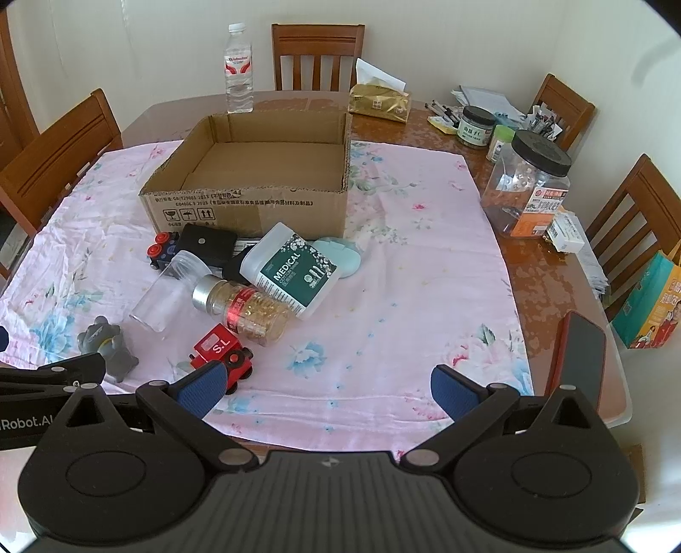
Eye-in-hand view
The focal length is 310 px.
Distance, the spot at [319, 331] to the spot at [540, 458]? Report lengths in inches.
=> 10.7 inches
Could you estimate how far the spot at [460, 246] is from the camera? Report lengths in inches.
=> 15.4 inches
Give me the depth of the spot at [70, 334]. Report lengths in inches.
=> 11.3 inches
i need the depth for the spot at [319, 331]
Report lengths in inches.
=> 12.4 inches
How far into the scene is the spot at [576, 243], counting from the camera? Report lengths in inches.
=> 14.3 inches
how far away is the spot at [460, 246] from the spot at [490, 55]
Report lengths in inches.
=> 52.7 inches
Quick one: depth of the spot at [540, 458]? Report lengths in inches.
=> 1.9 inches
